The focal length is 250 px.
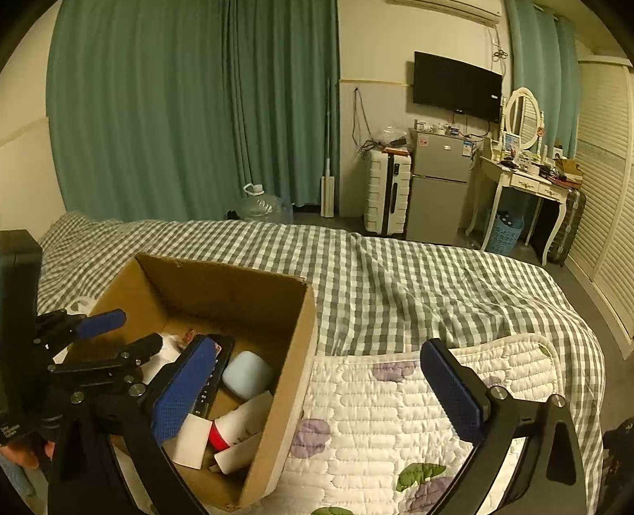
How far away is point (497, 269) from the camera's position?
345 mm

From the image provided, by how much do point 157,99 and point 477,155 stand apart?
2.154 meters

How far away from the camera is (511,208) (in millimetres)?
1520

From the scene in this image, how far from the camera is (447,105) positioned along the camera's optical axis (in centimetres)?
136.7

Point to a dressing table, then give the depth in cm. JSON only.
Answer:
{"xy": [521, 184], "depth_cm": 116.6}

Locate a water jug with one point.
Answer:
[263,207]

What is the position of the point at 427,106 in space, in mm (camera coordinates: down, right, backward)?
(-1106, 799, -1438)

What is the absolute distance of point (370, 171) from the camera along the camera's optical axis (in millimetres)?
1436

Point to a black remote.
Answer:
(217, 372)

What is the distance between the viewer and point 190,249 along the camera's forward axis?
387mm

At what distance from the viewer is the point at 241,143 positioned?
1888mm

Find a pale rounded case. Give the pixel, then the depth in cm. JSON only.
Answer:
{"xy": [247, 374], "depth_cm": 21.6}

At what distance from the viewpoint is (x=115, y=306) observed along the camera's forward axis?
20.2cm

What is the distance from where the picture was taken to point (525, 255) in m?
1.486

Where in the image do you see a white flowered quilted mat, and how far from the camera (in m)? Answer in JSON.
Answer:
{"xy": [400, 419], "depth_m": 0.190}

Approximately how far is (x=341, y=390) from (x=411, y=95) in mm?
1900

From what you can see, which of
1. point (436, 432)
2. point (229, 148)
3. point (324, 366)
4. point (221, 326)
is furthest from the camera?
point (229, 148)

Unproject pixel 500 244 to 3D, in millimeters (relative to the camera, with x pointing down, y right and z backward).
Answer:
(-105, 1301, -1424)

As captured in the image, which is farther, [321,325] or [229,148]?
[229,148]

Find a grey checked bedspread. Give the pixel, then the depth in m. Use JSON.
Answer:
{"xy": [400, 285], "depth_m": 0.299}

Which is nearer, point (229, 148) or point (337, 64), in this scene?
point (337, 64)

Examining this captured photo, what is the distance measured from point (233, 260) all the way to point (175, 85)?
1.452 metres

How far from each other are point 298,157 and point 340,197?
19.07 inches
